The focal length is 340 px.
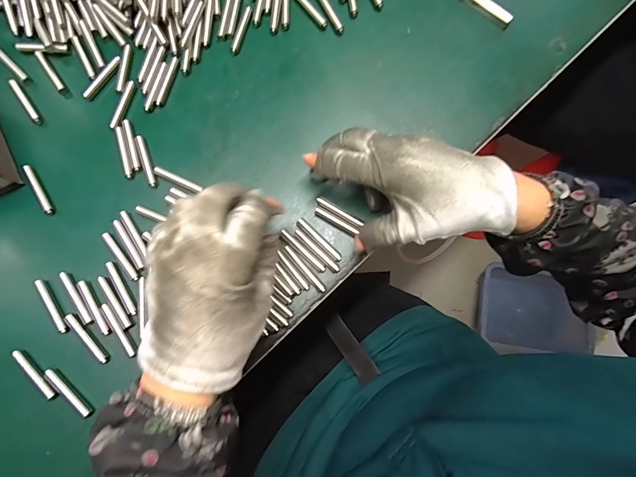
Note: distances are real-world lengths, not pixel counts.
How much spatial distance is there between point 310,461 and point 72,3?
0.505 meters

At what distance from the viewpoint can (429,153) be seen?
0.229 metres

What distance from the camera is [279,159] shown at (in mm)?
303

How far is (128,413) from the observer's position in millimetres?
186

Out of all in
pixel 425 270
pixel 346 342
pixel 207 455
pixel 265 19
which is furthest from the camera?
pixel 425 270

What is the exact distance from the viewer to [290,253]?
282 mm

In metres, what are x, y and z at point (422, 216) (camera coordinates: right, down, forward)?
(0.070, -0.015, 0.228)

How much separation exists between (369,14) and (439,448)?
37.5 cm

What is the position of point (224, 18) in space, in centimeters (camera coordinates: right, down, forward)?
(-9.0, -21.3, 32.7)

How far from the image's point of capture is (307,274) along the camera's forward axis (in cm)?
28.0

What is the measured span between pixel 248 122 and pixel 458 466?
0.304 metres

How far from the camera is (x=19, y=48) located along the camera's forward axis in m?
0.321

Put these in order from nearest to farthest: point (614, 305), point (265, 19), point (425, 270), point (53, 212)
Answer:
point (614, 305), point (53, 212), point (265, 19), point (425, 270)

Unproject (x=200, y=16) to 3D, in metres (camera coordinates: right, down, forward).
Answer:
(-0.112, -0.212, 0.323)

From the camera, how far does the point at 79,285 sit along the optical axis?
278 mm

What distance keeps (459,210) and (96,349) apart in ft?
0.961

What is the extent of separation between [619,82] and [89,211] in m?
0.709

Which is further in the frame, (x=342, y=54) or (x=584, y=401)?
(x=342, y=54)

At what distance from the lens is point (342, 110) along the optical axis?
0.308 metres

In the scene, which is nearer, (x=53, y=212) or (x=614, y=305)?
(x=614, y=305)

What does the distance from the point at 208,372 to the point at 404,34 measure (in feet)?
1.117

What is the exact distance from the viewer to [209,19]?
1.067 ft

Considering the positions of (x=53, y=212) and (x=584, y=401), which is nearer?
(x=584, y=401)
